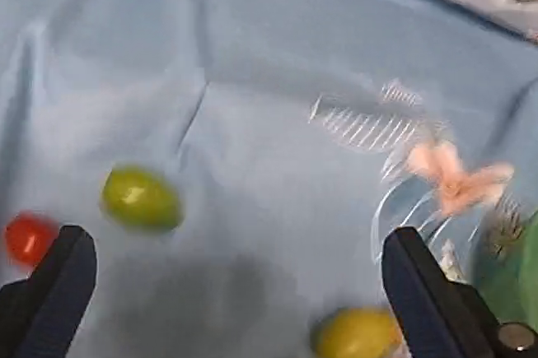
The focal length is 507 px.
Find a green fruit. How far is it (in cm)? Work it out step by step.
Location: (141, 198)
Opposite edges: (104, 184), (181, 216)
Apparent size = sqrt((181 - 104)^2 + (216 - 184)^2) = 83 px
Actual size ≈ 4.5 cm
Distance from the camera = focal length * actual size / apparent size = 507 * 4.5 / 83 = 27.5 cm
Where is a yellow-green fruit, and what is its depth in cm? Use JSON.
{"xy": [350, 337], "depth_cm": 23.2}
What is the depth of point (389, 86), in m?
0.447
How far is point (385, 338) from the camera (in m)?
0.236
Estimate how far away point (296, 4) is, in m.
0.503
